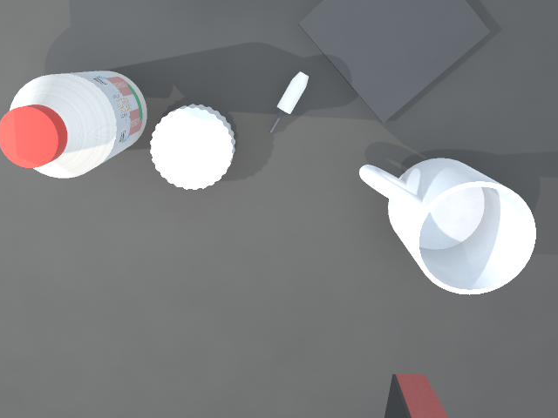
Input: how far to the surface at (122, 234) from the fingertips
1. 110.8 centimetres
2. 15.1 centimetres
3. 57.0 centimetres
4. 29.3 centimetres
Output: 4
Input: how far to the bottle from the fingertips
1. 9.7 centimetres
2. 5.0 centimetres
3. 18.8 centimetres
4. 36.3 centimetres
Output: 3
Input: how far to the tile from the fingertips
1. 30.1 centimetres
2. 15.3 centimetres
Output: 1
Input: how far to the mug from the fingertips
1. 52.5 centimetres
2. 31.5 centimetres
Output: 2
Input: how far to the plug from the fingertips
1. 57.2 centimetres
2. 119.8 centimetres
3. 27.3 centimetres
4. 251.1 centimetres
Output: 3
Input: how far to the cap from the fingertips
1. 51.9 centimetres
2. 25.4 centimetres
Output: 2
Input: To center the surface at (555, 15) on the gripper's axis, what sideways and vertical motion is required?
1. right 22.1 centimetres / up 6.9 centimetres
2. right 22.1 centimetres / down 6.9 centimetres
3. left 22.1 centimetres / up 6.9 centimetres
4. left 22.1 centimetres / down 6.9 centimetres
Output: 1
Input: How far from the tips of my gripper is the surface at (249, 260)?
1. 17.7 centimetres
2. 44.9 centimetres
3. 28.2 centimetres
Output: 3
